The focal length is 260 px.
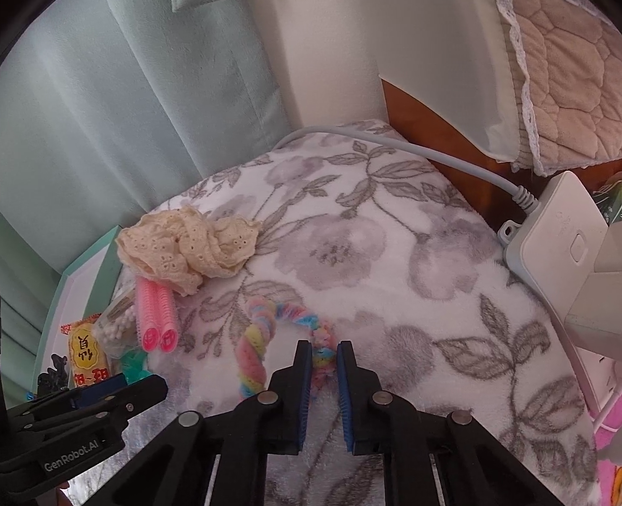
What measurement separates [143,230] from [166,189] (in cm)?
18.7

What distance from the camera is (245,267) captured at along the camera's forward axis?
0.613ft

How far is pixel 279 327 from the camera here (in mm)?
146

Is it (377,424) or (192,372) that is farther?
(192,372)

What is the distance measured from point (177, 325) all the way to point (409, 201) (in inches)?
6.87

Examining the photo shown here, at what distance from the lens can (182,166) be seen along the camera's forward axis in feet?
0.938

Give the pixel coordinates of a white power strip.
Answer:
[569, 253]

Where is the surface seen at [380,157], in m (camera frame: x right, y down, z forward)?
(0.062, -0.088, 0.219)

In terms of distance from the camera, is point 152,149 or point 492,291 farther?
point 152,149

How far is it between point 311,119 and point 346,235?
0.651 feet

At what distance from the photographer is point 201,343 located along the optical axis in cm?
15.7

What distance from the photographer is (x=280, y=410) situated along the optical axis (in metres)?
0.070

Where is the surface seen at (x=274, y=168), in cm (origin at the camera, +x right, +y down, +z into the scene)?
(-3.9, -9.2, 26.6)

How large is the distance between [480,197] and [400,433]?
0.163m

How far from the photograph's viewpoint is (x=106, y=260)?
24.7 centimetres

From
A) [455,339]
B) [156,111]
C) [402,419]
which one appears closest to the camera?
[402,419]

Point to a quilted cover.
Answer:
(577, 68)

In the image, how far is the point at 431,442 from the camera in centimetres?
5.5

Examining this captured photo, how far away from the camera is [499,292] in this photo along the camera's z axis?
0.371ft

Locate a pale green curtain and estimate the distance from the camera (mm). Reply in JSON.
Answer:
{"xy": [128, 123], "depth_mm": 213}
